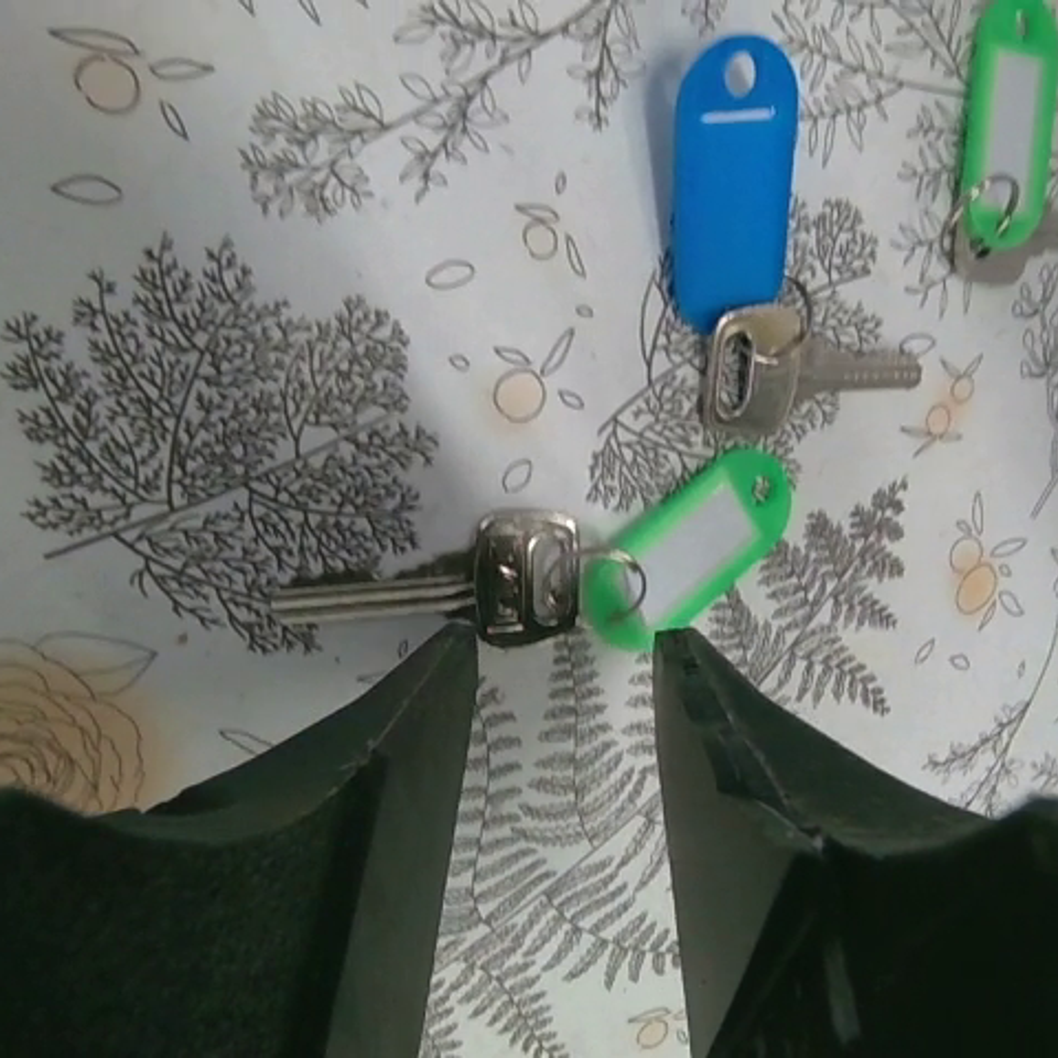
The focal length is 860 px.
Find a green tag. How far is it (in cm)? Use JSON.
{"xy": [691, 545], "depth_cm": 16.2}
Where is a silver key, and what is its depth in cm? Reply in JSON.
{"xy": [768, 364], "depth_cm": 16.0}
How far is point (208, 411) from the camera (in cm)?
12.7
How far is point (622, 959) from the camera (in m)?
0.181
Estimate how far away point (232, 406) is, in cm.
12.8
